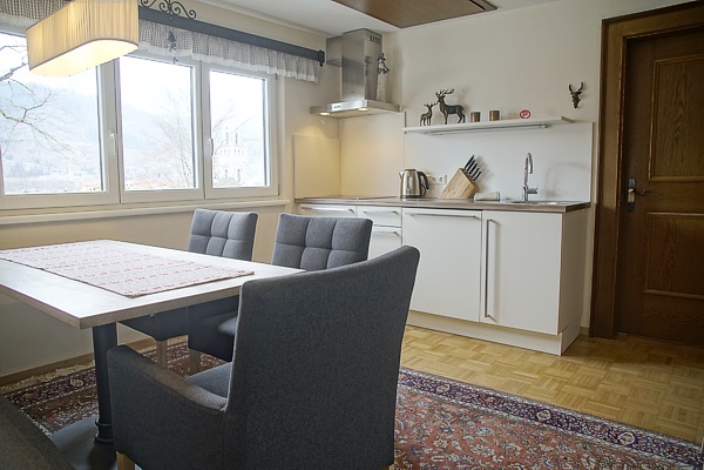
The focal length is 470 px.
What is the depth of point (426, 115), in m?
3.65
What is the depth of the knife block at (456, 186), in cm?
359.7
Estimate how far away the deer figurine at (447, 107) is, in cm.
355.1
